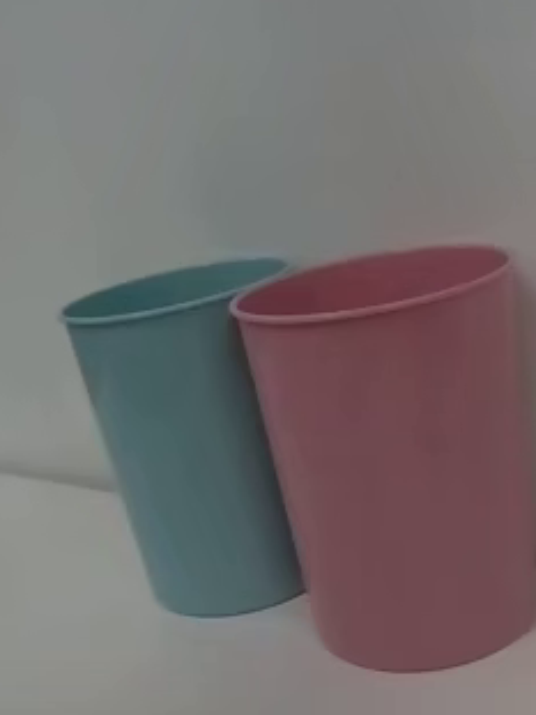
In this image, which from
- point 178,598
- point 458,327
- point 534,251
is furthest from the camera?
point 178,598

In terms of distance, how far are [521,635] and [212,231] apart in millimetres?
374

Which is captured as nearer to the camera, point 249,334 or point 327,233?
point 249,334

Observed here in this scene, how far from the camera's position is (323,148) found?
62.1cm

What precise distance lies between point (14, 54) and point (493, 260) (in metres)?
0.456

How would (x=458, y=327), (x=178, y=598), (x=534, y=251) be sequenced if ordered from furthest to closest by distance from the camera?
(x=178, y=598) > (x=534, y=251) > (x=458, y=327)

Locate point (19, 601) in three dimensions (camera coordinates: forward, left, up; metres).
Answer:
(0.720, 0.199, -0.196)

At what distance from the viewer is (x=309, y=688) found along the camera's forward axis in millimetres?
518

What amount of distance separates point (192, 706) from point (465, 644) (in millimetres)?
169

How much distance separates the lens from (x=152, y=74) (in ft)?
2.298

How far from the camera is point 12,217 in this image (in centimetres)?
86.8

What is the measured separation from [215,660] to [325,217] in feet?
1.007

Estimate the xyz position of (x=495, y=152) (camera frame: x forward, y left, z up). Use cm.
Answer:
(54.3, -13.3, 11.7)

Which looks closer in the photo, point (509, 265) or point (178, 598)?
point (509, 265)

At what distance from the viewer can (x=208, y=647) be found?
590mm

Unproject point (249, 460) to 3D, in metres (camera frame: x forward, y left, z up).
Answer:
(0.589, 0.012, -0.068)

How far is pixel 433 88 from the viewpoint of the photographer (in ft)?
1.827

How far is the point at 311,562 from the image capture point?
1.754ft

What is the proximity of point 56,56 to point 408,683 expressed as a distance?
21.63 inches

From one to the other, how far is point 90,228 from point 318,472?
391 mm

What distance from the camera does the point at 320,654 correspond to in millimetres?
552

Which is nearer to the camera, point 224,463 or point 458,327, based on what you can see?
point 458,327

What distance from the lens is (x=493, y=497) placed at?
49.4 centimetres
